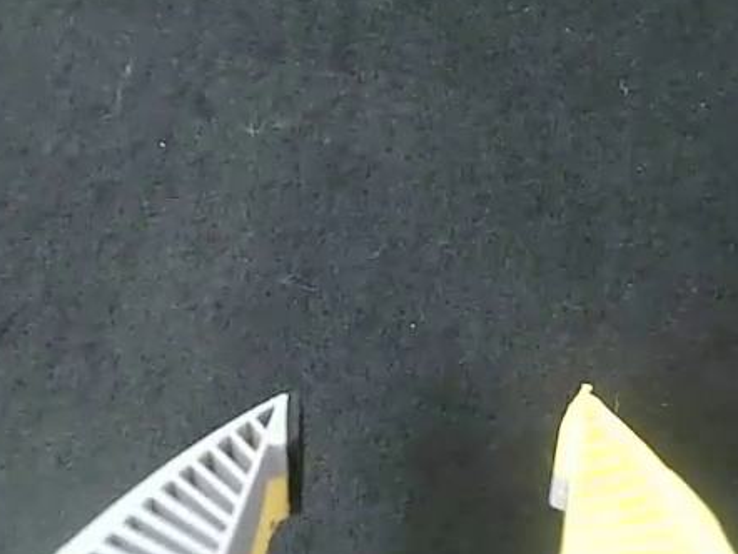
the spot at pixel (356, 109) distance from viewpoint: 18 centimetres
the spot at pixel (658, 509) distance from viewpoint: 10 centimetres
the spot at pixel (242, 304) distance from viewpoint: 17 centimetres
